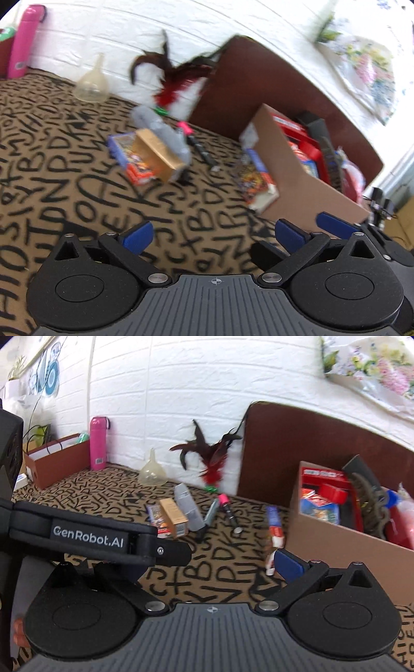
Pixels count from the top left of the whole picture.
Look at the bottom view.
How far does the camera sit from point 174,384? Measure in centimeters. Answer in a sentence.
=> That's 46.8 centimetres.
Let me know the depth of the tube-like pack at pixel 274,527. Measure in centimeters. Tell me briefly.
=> Around 28.2 centimetres.
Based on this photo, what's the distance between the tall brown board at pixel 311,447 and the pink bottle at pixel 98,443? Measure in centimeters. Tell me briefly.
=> ~66.7 centimetres
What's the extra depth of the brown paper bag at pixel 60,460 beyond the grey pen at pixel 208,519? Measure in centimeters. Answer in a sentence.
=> The gap is 12.3 centimetres.
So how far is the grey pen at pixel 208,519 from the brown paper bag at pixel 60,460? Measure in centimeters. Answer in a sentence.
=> My estimate is 55.0 centimetres.
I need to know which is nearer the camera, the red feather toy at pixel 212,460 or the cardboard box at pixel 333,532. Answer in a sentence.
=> It looks like the cardboard box is nearer.
